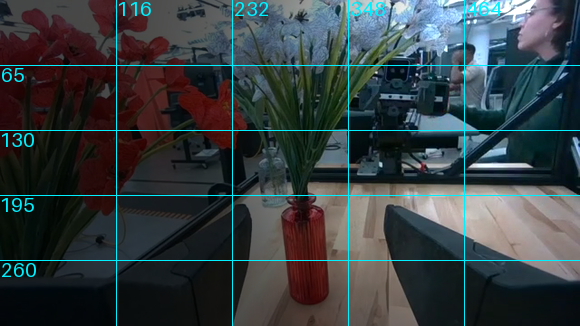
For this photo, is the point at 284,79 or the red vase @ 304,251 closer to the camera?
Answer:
the point at 284,79
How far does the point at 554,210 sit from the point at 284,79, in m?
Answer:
0.555 m
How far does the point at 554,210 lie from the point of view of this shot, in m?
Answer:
0.517 m
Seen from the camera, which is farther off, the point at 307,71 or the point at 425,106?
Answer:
the point at 425,106
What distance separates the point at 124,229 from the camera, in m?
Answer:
2.508 m
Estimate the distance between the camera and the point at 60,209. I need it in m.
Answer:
0.169 m
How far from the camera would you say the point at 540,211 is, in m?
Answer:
0.521 m
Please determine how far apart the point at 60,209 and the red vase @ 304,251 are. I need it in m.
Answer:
0.249 m
